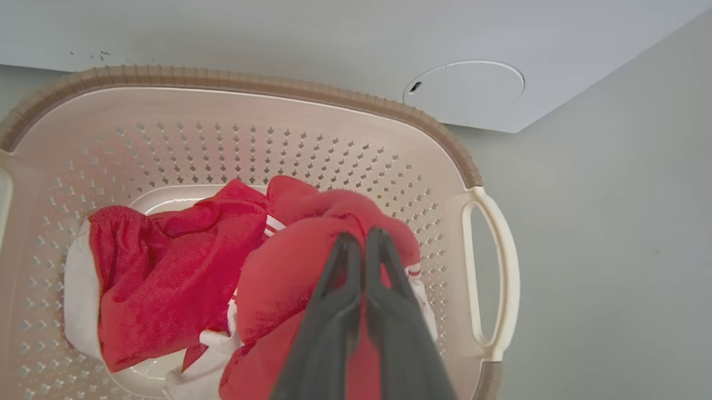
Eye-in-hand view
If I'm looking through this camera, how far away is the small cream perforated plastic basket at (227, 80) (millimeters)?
Around 257mm
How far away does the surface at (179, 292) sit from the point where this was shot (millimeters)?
Around 263mm
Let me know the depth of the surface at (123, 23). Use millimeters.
Around 293mm
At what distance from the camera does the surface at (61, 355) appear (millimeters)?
Around 250mm
